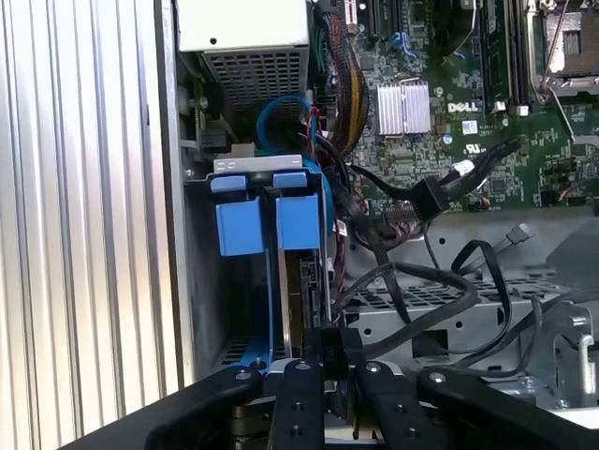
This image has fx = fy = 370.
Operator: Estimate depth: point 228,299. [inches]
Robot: Maybe 10.7 in.
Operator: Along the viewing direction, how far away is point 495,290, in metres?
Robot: Somewhere near 0.287 m.
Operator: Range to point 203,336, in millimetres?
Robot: About 212 mm from the camera.
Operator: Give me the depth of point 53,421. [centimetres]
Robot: 34.2 cm.
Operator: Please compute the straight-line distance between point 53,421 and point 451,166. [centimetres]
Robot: They're about 43.2 cm apart.
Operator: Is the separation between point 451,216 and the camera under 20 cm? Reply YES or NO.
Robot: NO
